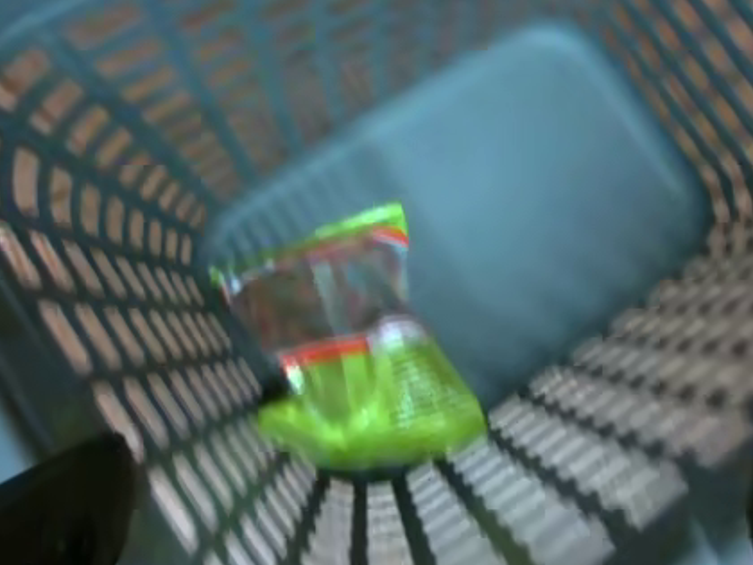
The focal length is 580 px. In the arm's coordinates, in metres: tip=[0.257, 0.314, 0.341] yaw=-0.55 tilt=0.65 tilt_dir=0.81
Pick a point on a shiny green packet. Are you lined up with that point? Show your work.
Shiny green packet: pixel (350, 368)
Where the gripper would land if lowered vertically: (363, 393)
Error right in the picture ≈ -0.008 m
Error up in the picture ≈ 0.014 m
Picture right, in the arm's axes = (cos(yaw), sin(yaw)) = (cos(-0.55), sin(-0.55)) = (0.853, -0.523)
Picture up, in the arm's axes = (-sin(yaw), cos(yaw)) = (0.523, 0.853)
Move = error right · picture right + error up · picture up = -0.008 · (0.853, -0.523) + 0.014 · (0.523, 0.853) = (0.000, 0.016) m
New position = tip + move = (0.257, 0.314) + (0.000, 0.016) = (0.257, 0.330) m
Length of the move = √(0.000² + 0.016²) = 0.016 m
Lined up (within 0.02 m)? 0.016 < 0.02, so yes
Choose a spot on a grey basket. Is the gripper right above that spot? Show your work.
Grey basket: pixel (630, 420)
Where the gripper would land if lowered vertically: (363, 393)
Error right in the picture ≈ 0.120 m
Error up in the picture ≈ -0.008 m
Picture right, in the arm's axes = (cos(yaw), sin(yaw)) = (cos(-0.55), sin(-0.55)) = (0.853, -0.523)
Picture up, in the arm's axes = (-sin(yaw), cos(yaw)) = (0.523, 0.853)
Move = error right · picture right + error up · picture up = 0.120 · (0.853, -0.523) + (-0.008) · (0.523, 0.853) = (0.098, -0.070) m
New position = tip + move = (0.257, 0.314) + (0.098, -0.070) = (0.355, 0.244) m
Length of the move = √(0.098² + (-0.070)²) = 0.120 m
Lined up (within 0.02 m)? 0.120 ≥ 0.02, so no
